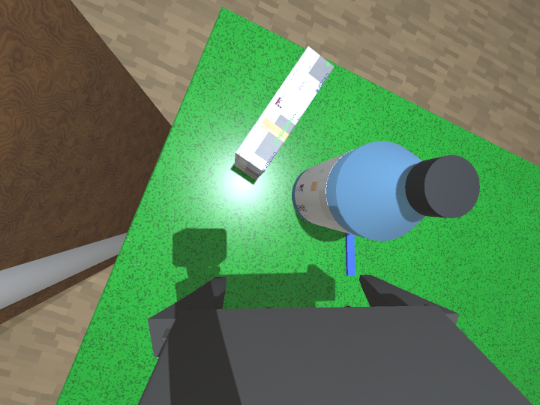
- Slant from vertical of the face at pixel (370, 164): 31°
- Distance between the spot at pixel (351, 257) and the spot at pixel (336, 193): 15.8cm
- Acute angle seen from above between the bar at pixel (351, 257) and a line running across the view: 89°
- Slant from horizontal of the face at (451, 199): 0°
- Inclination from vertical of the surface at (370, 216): 31°
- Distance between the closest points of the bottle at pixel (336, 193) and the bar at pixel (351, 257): 0.6cm
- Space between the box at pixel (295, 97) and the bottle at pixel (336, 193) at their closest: 3.9cm
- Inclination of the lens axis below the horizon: 81°
